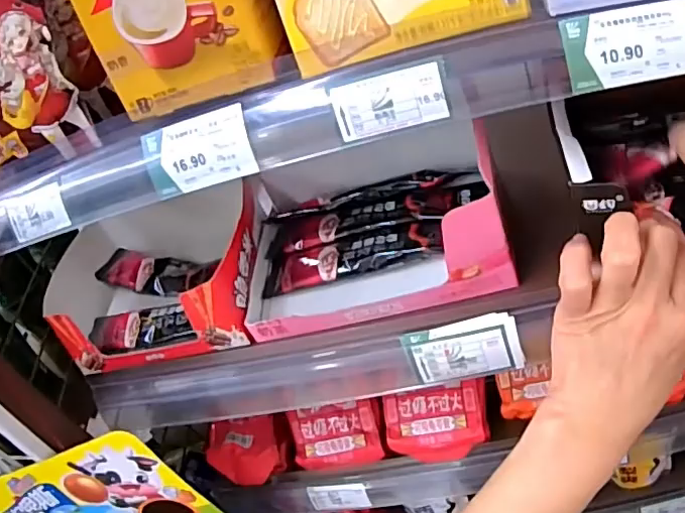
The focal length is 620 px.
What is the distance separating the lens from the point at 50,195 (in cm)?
39.3

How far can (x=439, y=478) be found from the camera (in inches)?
23.24

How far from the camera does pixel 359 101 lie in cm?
31.9

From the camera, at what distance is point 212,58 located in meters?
0.322

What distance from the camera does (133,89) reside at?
34.0 centimetres

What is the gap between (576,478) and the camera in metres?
0.295

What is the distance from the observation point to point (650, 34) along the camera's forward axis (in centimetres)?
26.9

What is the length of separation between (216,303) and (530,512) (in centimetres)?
23.6

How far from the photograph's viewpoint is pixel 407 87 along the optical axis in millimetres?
311

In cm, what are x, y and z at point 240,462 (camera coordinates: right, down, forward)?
(-10.7, 19.5, 57.5)

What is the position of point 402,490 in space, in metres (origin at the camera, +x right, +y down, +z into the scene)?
(0.051, 0.240, 0.610)

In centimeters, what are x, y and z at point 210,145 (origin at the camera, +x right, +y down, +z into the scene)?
(-7.8, -6.1, 34.8)

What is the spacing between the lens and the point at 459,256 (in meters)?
0.358

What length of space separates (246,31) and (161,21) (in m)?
0.048
